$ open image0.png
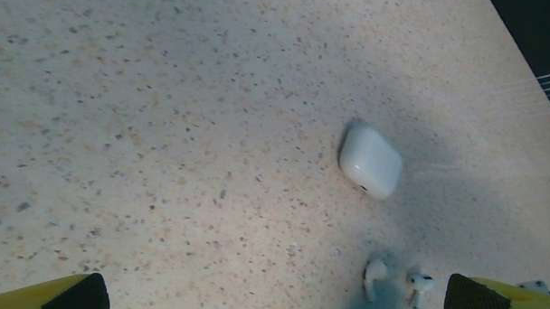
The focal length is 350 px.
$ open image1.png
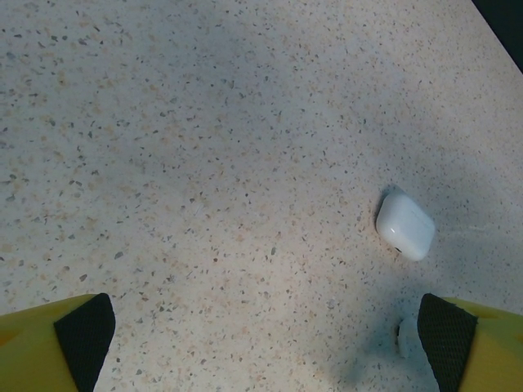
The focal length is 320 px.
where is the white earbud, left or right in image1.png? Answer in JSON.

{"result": "right"}

